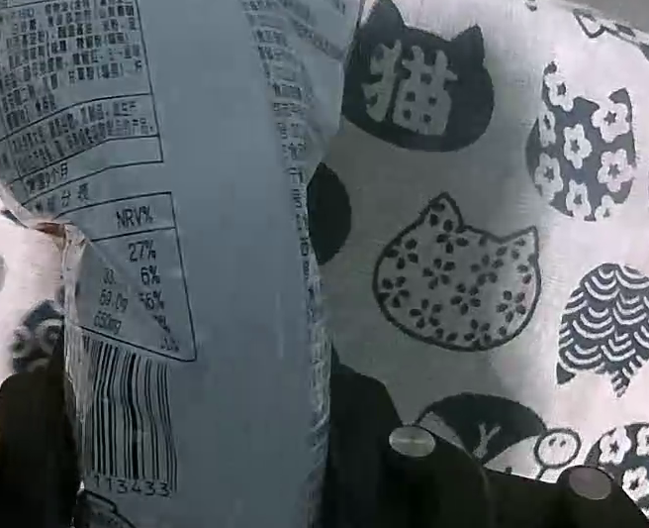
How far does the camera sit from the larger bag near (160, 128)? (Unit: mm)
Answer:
Estimated at 67 millimetres.
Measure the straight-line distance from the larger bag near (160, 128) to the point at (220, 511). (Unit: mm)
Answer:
Straight line: 48 millimetres.
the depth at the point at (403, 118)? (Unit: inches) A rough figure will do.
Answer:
6 inches from the camera.
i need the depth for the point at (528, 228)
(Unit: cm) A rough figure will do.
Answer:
Estimated at 15 centimetres.
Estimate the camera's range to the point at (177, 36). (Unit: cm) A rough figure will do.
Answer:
Around 7 centimetres.
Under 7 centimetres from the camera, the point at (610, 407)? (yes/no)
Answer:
no
